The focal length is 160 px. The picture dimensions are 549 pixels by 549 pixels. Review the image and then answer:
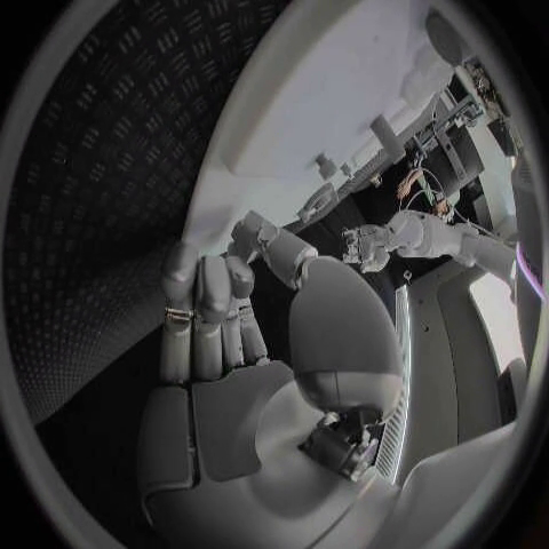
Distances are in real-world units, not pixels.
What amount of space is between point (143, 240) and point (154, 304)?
115 mm

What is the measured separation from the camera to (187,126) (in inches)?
1.82

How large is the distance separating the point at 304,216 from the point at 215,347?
24.4 cm

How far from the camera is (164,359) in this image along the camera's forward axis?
7.1 cm

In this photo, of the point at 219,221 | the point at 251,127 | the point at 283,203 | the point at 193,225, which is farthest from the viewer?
the point at 283,203

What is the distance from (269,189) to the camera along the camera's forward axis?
0.421 feet

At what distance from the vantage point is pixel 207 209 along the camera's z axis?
92 millimetres

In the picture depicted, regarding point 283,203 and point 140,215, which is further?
point 283,203

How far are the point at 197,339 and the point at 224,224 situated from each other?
7.8 centimetres

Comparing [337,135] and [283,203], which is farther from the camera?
[283,203]

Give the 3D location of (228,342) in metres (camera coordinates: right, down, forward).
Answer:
(-0.030, 0.039, 0.103)

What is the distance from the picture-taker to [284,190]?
152 mm

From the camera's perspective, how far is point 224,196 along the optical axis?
93 millimetres

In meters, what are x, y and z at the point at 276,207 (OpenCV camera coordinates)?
(0.008, -0.065, 0.180)

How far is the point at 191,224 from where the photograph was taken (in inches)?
3.61

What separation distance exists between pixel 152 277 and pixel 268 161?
121 mm

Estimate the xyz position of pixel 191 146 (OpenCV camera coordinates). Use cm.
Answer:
(-3.6, -4.7, 5.6)

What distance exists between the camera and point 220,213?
10.6 centimetres

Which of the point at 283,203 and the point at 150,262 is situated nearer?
the point at 150,262

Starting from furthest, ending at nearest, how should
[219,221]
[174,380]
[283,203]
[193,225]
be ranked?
1. [283,203]
2. [219,221]
3. [193,225]
4. [174,380]

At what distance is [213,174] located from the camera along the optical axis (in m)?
0.07

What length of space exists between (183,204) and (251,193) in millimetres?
52
